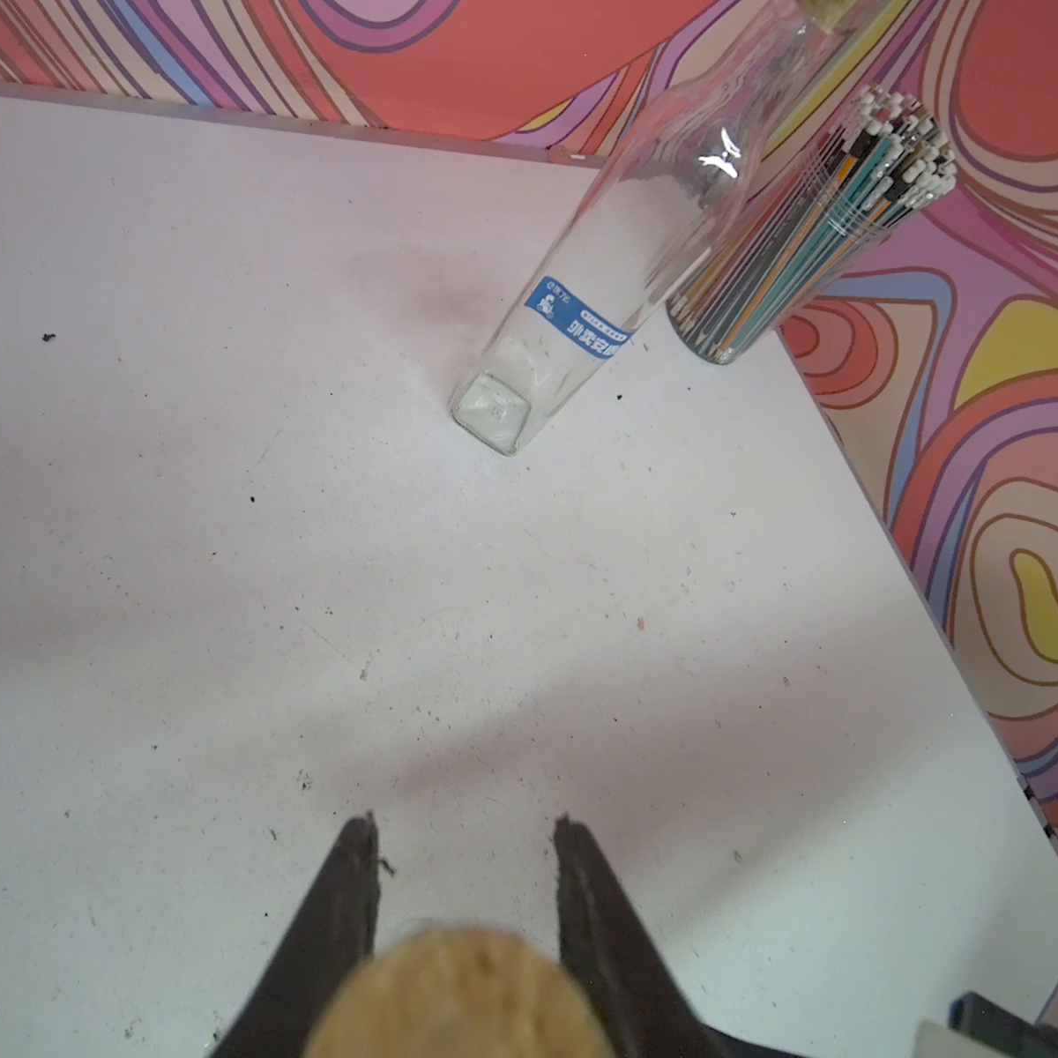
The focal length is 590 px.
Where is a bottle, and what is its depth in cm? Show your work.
Position in the image: (661, 204)
Edge pixels: (605, 165), (716, 243)
Size in pixels = sqrt((716 - 605)**2 + (243 - 165)**2) = 136 px
Physical size ~ 5.7 cm
Depth = focal length * physical size / size in pixels = 590 * 5.7 / 136 = 24.7 cm
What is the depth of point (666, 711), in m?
0.365
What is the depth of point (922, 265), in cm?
54.6
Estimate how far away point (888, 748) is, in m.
0.434
